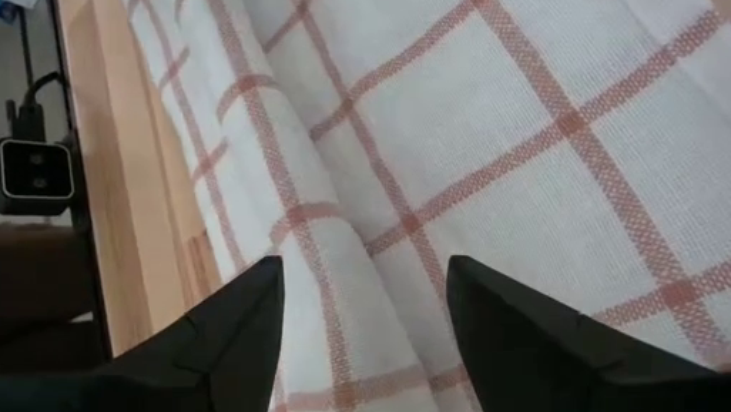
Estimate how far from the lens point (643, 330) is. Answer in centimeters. Roughly 13.9 centimeters from the viewpoint.
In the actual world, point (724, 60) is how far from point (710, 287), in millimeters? They're about 62 millimeters apart.
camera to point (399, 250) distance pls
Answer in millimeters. It's roughly 183 millimeters from the lens.
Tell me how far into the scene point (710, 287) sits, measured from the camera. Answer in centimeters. Looks like 13.1 centimeters.
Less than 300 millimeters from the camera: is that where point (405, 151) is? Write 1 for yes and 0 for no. 1
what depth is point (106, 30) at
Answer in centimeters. I'd say 32.2 centimeters.
